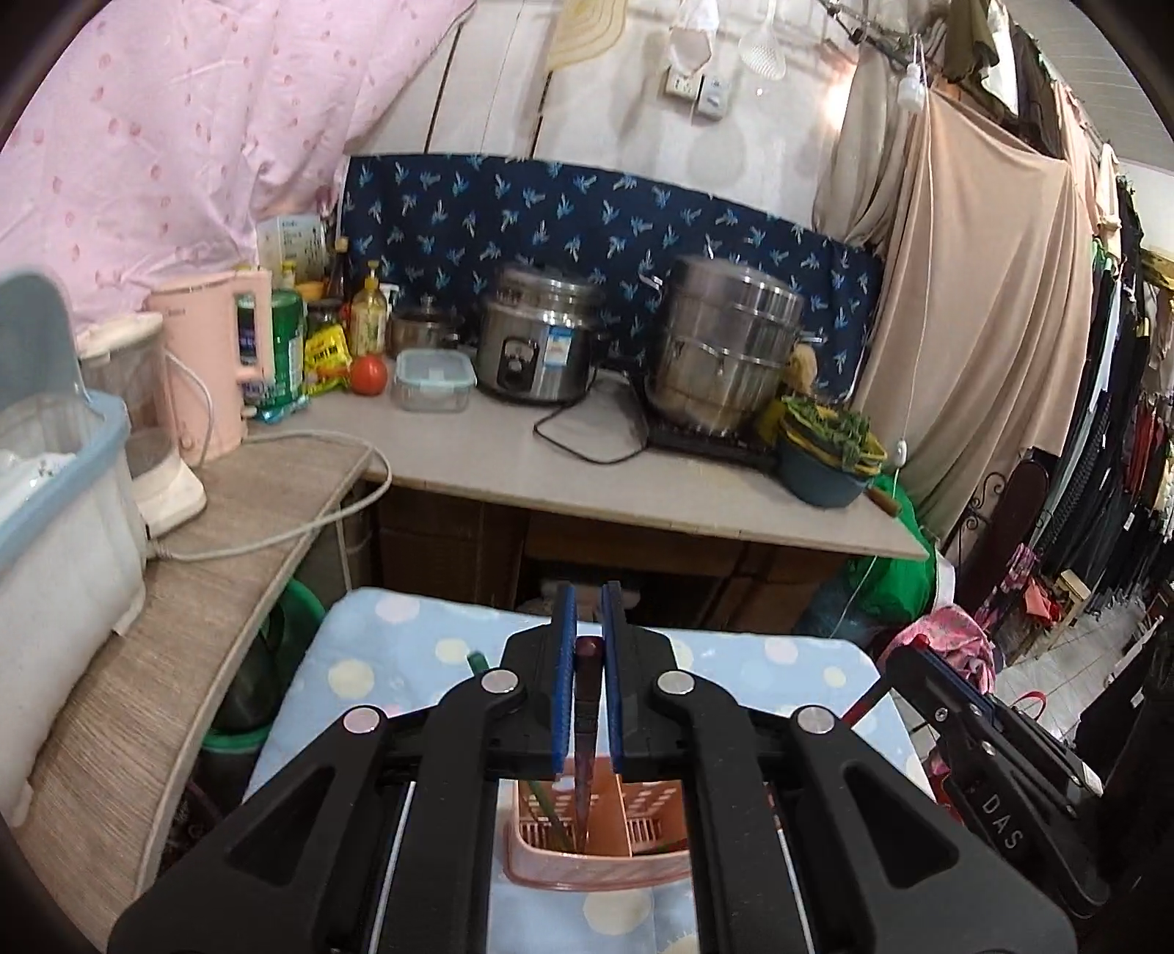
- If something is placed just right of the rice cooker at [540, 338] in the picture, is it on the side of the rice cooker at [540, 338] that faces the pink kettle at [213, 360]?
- No.
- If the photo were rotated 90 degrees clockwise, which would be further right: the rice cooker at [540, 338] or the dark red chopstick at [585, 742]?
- The rice cooker.
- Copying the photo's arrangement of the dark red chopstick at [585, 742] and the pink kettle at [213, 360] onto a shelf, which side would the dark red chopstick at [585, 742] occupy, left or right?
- Right.
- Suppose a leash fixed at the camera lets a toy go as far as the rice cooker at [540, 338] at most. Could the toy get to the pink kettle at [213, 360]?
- Yes.
